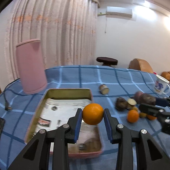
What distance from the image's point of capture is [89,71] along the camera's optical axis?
43.5 centimetres

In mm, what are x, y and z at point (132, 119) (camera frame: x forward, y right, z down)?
(178, 130, 93)

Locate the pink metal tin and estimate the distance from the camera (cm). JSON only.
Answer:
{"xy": [70, 91], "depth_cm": 26.4}

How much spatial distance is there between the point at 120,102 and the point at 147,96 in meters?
0.116

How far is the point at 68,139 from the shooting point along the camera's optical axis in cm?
6.2

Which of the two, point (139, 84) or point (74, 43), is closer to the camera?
point (139, 84)

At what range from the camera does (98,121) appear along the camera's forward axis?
110 millimetres

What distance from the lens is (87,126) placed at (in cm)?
18.5

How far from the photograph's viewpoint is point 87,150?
0.127 metres

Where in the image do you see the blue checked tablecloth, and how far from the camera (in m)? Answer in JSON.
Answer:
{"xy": [117, 78], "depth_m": 0.432}

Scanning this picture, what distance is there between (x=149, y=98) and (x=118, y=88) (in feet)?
0.807

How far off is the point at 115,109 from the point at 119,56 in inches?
99.98

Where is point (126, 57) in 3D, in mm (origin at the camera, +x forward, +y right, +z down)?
(2257, 1329, -935)

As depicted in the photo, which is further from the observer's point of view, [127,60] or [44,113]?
[127,60]

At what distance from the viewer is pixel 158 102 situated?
11.5 centimetres

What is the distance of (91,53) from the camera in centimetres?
232.8

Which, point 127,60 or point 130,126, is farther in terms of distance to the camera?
point 127,60

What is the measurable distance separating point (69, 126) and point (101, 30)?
278.9 centimetres

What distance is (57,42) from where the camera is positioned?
44.00 inches
